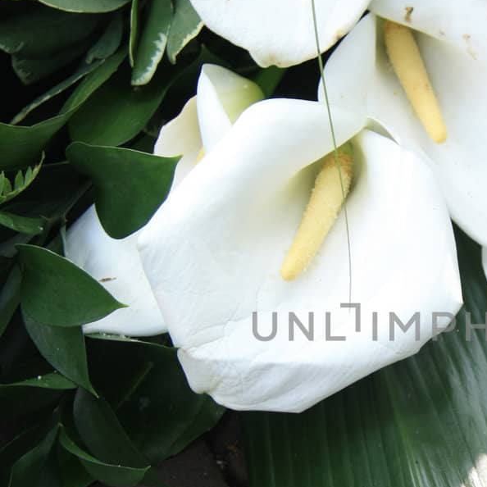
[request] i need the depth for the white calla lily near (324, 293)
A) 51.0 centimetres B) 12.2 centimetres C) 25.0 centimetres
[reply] A
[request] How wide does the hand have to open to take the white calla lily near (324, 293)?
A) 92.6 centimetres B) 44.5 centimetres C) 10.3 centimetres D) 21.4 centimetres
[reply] C
